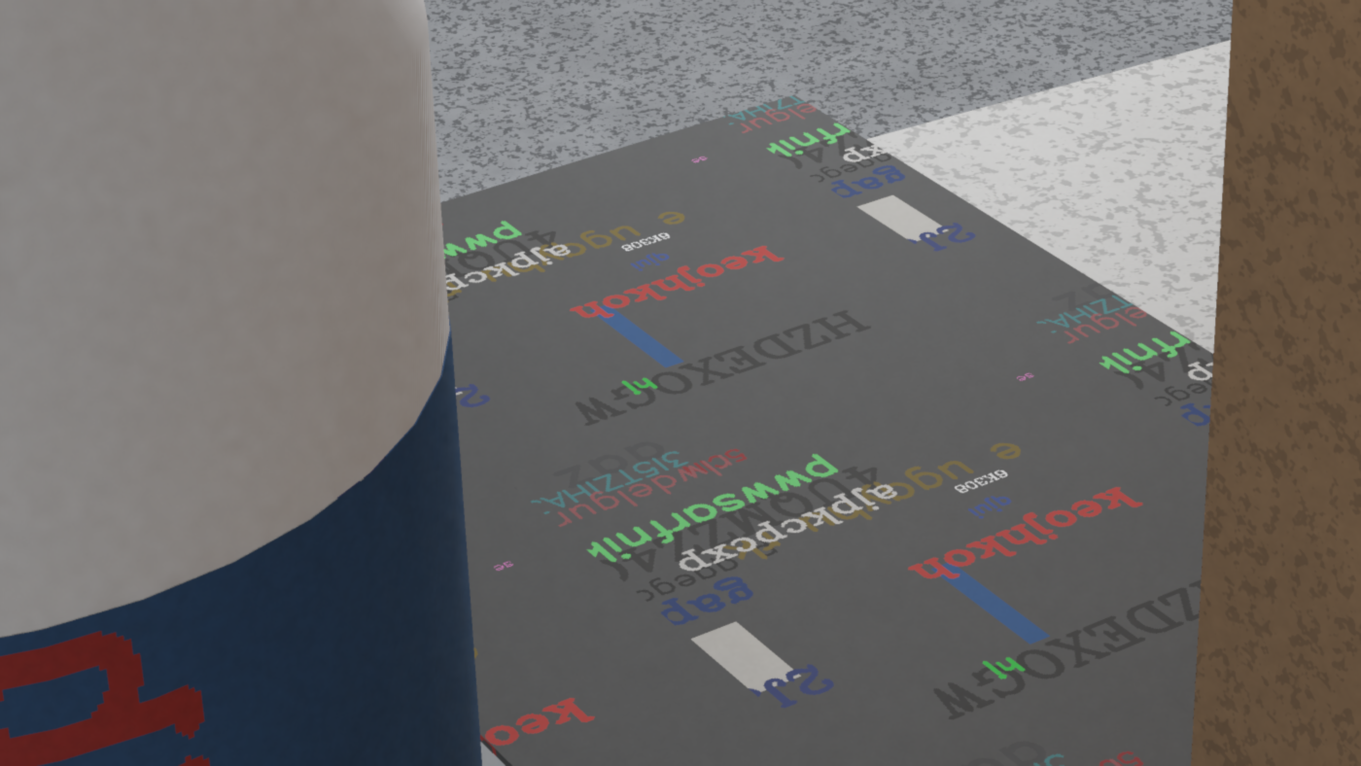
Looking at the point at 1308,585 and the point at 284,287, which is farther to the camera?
the point at 1308,585

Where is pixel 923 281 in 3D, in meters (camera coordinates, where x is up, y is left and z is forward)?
(0.014, -0.033, 0.469)

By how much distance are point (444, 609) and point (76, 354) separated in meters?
0.04

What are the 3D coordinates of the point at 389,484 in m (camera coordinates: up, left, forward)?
(-0.006, 0.017, 0.207)

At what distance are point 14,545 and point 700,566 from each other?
0.738ft

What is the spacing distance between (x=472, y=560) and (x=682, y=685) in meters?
0.04

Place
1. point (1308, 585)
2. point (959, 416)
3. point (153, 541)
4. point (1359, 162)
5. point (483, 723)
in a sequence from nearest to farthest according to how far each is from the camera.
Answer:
point (153, 541)
point (1359, 162)
point (1308, 585)
point (483, 723)
point (959, 416)

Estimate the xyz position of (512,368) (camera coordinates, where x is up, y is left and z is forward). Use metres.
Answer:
(0.002, 0.022, 0.452)

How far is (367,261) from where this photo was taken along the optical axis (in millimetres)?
200

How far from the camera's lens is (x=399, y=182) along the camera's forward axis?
0.663 feet

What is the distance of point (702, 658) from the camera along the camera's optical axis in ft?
1.29

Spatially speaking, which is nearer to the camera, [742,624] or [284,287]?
[284,287]

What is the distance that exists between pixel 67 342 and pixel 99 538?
0.49 inches

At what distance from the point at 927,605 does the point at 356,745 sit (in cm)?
19.6

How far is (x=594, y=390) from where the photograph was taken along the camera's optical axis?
44.6 cm

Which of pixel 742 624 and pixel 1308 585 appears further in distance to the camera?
pixel 742 624

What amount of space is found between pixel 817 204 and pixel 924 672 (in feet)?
0.38

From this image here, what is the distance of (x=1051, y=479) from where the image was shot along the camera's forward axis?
424mm

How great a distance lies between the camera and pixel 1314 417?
0.27m

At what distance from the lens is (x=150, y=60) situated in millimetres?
185

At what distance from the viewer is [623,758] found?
37.7 cm

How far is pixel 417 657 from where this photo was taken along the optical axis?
21.6 cm

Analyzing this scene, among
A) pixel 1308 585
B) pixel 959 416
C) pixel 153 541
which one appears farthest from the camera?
pixel 959 416
